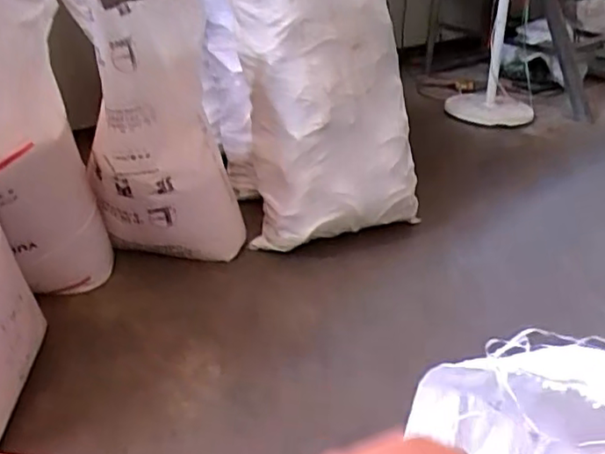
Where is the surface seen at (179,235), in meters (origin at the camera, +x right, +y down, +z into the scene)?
(-0.287, 0.021, 1.456)

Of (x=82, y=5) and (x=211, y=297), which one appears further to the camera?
(x=211, y=297)

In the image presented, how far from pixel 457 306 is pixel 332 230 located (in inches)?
14.30

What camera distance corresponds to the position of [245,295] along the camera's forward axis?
1.605 meters

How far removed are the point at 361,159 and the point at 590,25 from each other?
49.01 inches

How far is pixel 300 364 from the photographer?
1580 millimetres

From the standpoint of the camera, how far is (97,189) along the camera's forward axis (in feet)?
4.747

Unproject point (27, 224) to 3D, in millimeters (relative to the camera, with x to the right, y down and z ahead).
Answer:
(-553, -5, 1252)

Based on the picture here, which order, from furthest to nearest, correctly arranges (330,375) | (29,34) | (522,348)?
(330,375) → (29,34) → (522,348)

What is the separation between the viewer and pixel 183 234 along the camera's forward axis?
4.791 ft

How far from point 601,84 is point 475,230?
0.897 metres

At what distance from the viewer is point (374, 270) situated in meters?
1.590

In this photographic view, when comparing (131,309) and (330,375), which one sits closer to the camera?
(131,309)

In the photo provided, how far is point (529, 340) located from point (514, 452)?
0.444 ft

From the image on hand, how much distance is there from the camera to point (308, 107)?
1366 millimetres

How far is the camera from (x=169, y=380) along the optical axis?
126.3 centimetres

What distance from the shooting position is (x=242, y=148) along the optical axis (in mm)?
1681

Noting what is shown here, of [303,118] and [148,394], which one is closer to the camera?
[148,394]

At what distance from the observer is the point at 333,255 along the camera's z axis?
160.8 cm

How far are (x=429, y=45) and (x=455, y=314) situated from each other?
1.160 m

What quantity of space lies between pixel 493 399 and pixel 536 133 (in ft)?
5.669

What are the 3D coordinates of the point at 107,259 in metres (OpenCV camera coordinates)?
(-0.463, 0.077, 1.479)

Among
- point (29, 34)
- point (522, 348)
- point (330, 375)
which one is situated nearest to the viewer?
point (522, 348)
